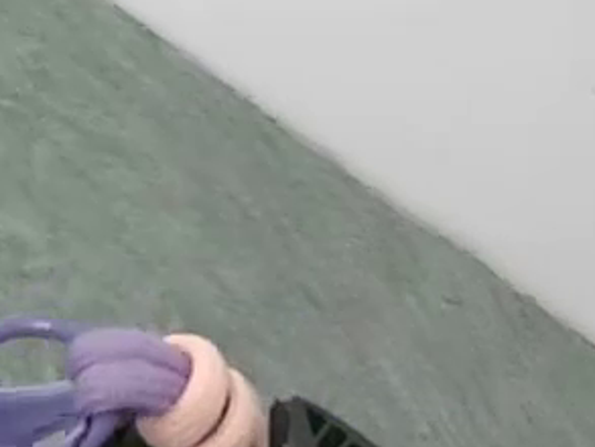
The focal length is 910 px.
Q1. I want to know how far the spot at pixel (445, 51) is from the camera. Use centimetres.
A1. It's roughly 46.6 centimetres from the lens.

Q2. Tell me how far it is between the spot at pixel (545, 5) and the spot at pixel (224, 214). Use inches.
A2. Close to 7.3 inches.

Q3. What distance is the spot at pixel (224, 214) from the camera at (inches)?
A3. 18.3 inches or so.

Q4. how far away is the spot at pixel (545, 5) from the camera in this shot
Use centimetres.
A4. Estimated at 43.5 centimetres.

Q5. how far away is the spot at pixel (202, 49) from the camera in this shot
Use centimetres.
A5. I'd estimate 51.0 centimetres.

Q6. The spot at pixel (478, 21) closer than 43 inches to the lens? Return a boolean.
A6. true

